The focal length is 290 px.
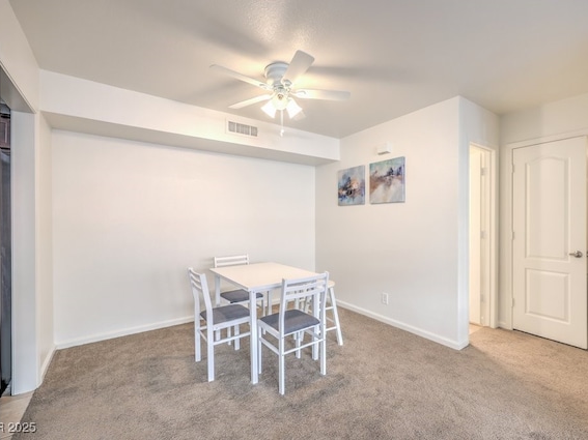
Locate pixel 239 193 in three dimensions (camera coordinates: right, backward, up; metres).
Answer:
(-0.73, -3.97, 0.36)

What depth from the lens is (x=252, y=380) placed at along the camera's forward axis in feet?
7.38

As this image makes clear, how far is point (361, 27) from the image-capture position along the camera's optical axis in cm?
178

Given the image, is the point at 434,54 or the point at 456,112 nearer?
the point at 434,54

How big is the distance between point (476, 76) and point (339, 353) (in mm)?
2705

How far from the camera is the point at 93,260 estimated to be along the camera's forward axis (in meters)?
3.12

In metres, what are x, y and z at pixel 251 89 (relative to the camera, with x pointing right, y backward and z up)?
(-0.38, -2.68, 1.20)

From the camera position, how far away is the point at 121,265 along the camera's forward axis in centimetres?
326

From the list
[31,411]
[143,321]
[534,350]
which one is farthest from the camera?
[143,321]

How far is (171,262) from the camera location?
11.6ft

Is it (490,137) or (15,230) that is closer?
(15,230)

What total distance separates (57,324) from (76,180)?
4.69ft

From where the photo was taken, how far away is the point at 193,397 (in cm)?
211

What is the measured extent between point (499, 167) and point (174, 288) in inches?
160

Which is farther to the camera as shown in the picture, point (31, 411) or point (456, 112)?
point (456, 112)

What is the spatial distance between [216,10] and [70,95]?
1.68 meters

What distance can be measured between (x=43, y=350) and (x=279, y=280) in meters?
1.99

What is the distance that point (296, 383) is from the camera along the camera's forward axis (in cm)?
223

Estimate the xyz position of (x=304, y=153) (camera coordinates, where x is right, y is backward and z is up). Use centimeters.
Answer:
(15, -390, 89)

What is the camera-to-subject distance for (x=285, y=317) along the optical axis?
2395 millimetres

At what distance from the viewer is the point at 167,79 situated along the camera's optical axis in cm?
254

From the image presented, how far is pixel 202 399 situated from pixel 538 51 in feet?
11.2

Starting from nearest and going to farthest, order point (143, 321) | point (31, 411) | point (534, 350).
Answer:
point (31, 411), point (534, 350), point (143, 321)
